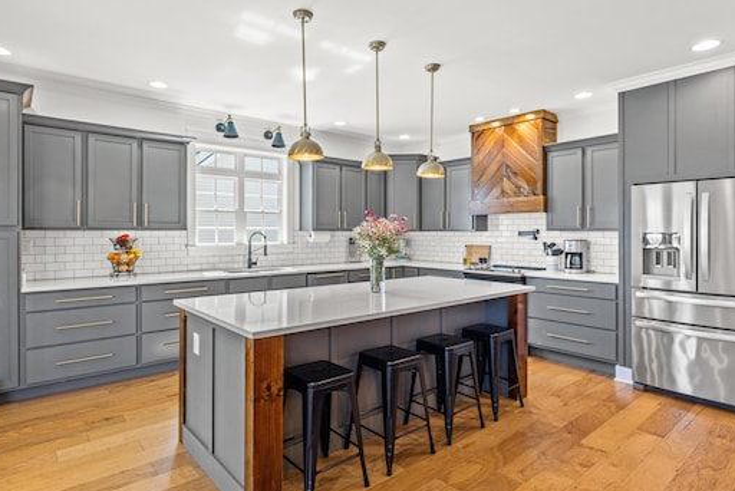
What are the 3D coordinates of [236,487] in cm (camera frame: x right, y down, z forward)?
(-65, 119, 222)

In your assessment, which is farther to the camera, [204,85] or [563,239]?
[563,239]

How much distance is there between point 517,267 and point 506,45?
280 centimetres

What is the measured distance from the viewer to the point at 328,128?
231 inches

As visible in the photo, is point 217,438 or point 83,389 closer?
point 217,438

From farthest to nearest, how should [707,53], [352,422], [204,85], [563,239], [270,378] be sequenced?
[563,239] > [204,85] > [707,53] > [352,422] > [270,378]

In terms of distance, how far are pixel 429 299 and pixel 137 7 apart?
2.58m

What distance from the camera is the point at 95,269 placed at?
430cm

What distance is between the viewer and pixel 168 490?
2.35 m

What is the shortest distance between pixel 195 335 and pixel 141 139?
2614 millimetres

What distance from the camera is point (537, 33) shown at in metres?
3.09

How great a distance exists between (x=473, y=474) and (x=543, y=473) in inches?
15.8

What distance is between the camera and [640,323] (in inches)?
156

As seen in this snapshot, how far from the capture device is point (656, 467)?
2683 millimetres

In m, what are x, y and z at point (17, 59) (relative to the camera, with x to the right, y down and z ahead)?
(-2.80, -1.49, 3.44)

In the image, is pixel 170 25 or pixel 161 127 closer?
pixel 170 25

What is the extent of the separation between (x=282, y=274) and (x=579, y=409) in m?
3.08

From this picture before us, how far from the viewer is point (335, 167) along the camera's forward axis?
5.96 m

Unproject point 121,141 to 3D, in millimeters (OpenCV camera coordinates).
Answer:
(-2366, -1000, 4183)

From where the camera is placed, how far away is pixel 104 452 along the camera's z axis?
2.72 m

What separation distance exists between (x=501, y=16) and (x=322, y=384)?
8.14 ft

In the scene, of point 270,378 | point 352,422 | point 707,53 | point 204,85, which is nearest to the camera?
point 270,378

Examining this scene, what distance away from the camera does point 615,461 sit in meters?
2.74
